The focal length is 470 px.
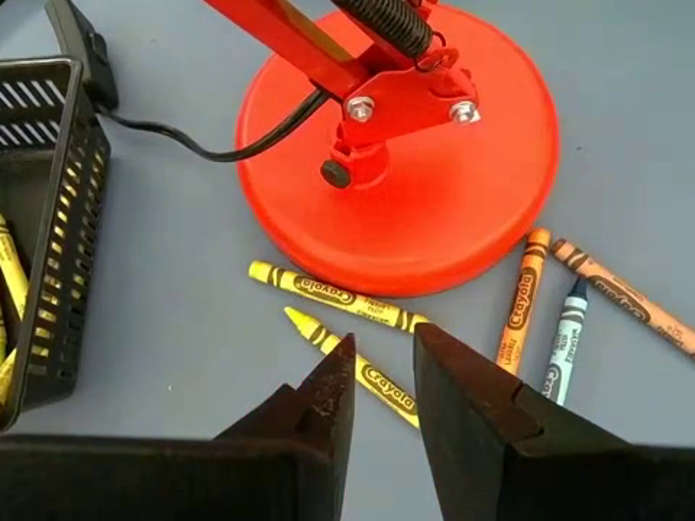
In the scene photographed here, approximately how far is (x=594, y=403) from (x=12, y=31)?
1.212ft

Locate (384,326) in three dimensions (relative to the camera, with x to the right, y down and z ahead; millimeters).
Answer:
(16, 29, 207)

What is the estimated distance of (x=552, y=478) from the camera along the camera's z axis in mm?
49

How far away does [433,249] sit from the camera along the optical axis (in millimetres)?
192

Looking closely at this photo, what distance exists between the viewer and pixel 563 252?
20.8cm

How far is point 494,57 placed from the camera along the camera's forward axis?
216 millimetres

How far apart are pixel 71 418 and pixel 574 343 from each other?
220 mm

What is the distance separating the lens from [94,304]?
0.218m

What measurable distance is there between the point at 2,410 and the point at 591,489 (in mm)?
178

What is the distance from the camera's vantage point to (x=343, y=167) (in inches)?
7.26

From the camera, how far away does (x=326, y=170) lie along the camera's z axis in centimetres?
18.3

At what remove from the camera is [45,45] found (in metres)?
0.268

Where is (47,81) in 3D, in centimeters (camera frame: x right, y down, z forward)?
(-13.6, -8.1, 20.5)

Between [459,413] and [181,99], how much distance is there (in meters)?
0.235

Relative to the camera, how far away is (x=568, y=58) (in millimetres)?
244

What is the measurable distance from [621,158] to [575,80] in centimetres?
4.7

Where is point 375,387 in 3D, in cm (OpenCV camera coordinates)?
(1.2, 5.3, 19.6)

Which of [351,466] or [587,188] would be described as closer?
[351,466]

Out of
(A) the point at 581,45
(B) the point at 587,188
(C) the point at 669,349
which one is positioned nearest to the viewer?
(C) the point at 669,349

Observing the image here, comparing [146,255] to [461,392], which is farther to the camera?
[146,255]

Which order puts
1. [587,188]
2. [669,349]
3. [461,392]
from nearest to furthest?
[461,392] → [669,349] → [587,188]

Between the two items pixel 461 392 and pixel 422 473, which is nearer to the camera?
pixel 461 392

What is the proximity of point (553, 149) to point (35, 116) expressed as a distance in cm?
24.2
